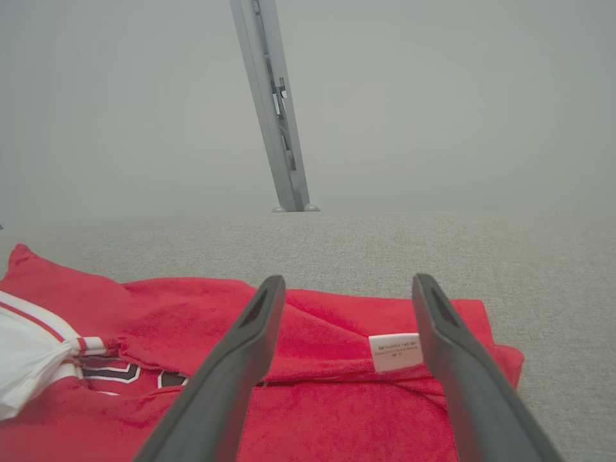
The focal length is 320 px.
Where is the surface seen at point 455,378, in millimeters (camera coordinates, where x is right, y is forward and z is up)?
(33, 66, -33)

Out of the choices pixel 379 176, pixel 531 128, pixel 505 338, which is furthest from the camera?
pixel 379 176

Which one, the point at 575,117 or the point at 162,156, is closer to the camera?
the point at 575,117

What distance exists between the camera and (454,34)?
1.623ft

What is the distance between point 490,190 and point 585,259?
375mm

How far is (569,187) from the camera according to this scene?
1.776 ft

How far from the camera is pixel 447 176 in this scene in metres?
0.61

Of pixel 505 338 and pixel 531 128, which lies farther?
pixel 531 128

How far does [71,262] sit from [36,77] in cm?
59.5

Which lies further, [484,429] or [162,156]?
[162,156]

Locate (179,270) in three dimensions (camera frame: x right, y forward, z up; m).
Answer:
(-0.126, 0.327, -0.040)

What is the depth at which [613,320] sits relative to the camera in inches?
7.47

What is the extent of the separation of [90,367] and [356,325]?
18.4cm

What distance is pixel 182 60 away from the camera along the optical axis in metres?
0.64

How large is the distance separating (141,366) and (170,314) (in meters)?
0.04

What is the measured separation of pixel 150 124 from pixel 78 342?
24.42 inches

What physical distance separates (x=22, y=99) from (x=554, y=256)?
105.3cm

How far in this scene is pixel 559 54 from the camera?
45.9 centimetres

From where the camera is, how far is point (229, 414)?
0.06 metres

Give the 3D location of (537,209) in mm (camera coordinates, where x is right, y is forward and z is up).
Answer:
(452, 580, 45)

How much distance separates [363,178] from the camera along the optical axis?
664 millimetres

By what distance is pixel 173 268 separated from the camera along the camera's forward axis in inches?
13.16

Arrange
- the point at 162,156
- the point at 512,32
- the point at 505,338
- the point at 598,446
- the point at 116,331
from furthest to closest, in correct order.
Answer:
the point at 162,156, the point at 512,32, the point at 116,331, the point at 505,338, the point at 598,446
